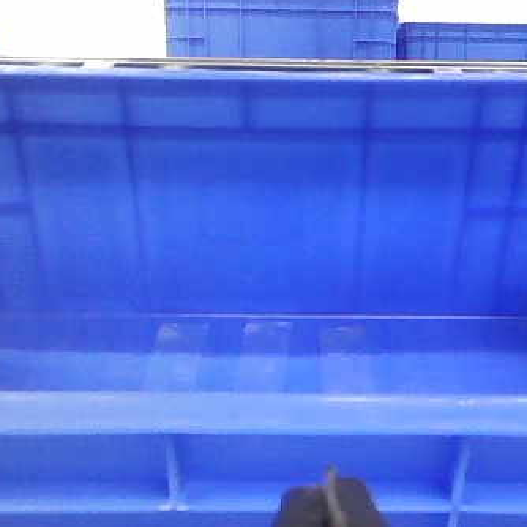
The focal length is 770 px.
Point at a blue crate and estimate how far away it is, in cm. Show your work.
Pixel: (209, 22)
Endpoints: (165, 22), (396, 27)
Size in pixels = sqrt((396 - 165)^2 + (27 - 22)^2) = 231 px
True size: about 34.3 cm
Depth = focal length * true size / size in pixels = 770 * 34.3 / 231 = 114.3 cm
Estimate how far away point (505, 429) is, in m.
0.162
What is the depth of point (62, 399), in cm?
16.8
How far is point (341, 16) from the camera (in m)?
1.150
